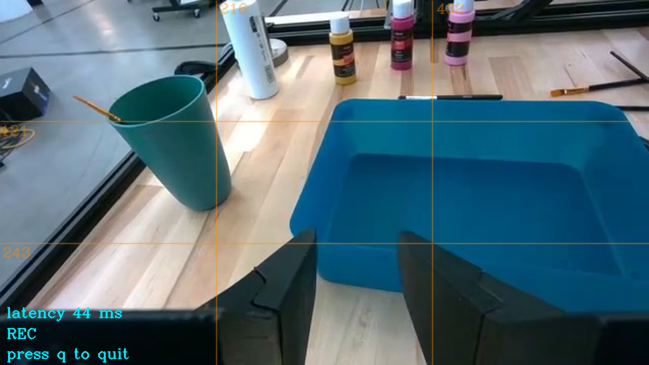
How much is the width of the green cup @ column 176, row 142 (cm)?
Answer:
7.6 centimetres
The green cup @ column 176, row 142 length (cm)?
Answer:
13.4 centimetres
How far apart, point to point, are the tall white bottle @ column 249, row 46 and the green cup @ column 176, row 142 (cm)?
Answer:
22.4 centimetres
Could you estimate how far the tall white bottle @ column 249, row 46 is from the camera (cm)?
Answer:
45.1 centimetres
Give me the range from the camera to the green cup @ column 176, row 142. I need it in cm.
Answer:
29.0 centimetres
